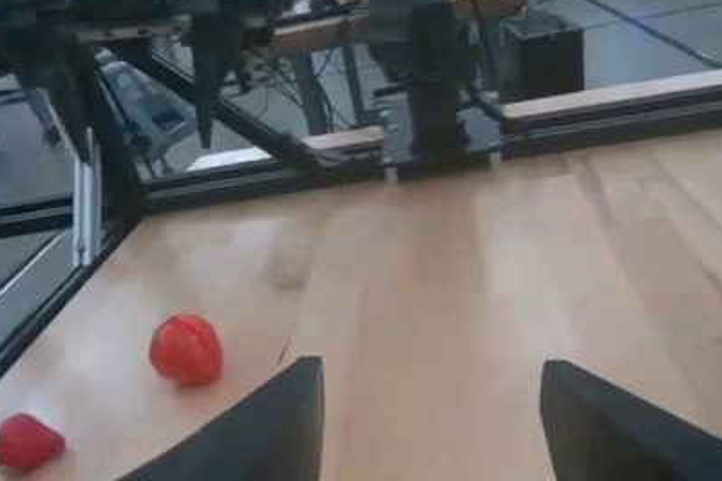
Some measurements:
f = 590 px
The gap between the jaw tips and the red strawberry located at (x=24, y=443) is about 33.4 cm.
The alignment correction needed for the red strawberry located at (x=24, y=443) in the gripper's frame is 22.4 cm to the left and 14.8 cm down.
